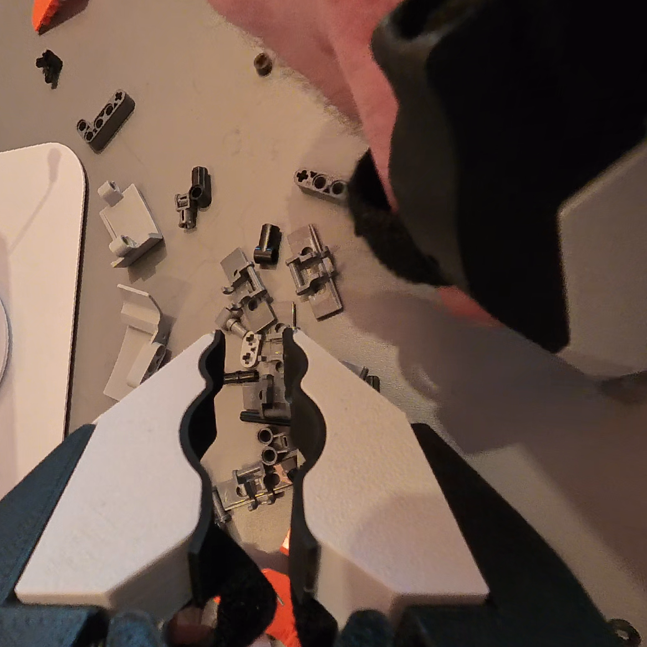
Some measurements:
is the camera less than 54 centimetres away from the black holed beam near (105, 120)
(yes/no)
Yes.
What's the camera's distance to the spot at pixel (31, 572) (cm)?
5.5 centimetres.
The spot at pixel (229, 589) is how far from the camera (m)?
0.072 metres.
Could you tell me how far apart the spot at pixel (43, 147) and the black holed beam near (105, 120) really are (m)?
0.047 metres.
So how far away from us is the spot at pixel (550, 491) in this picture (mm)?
155 millimetres.
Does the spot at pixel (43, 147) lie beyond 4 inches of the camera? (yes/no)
Yes.
